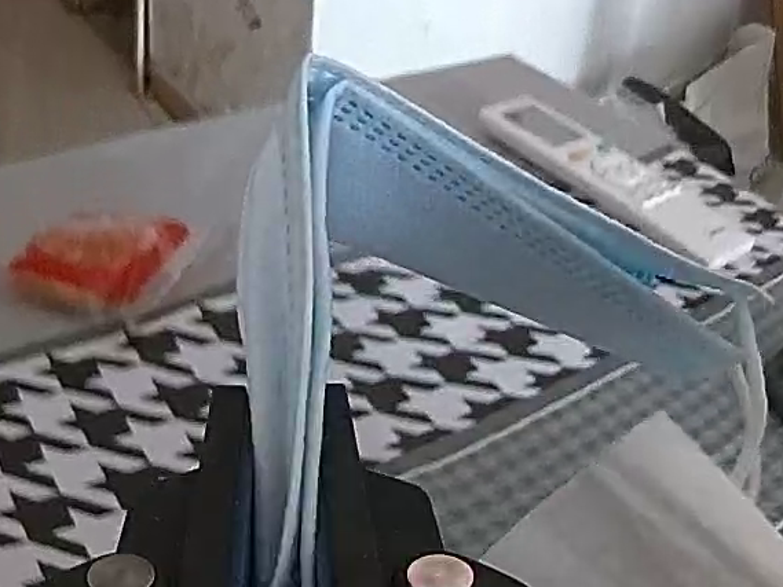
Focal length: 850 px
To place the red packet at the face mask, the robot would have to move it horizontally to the right in the image.
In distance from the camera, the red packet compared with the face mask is farther.
